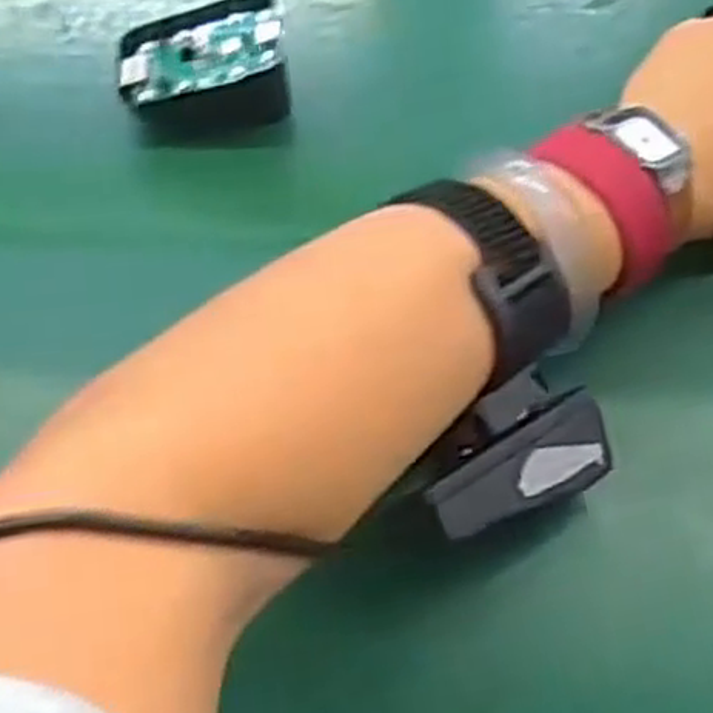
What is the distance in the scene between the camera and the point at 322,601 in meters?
0.339

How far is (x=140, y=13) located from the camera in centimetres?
46.3

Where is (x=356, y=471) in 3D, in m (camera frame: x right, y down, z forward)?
(0.001, 0.027, 0.270)

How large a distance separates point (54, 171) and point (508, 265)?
8.79 inches

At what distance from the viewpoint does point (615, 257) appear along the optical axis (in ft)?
1.047

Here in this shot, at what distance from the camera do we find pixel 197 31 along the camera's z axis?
425mm

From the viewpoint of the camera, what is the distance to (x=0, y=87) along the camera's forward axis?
1.455 ft

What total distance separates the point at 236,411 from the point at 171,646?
0.174 feet

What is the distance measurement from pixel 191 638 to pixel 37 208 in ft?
0.840

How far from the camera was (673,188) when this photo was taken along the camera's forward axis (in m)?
0.327

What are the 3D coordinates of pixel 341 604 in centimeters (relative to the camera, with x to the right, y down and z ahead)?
(-0.4, 7.4, 34.2)

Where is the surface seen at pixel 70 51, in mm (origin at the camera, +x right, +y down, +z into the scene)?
(-122, -131, 453)

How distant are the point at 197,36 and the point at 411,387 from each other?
0.697ft

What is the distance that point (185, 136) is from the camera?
44.0 cm

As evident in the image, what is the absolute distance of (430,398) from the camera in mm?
285

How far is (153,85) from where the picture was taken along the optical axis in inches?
16.37
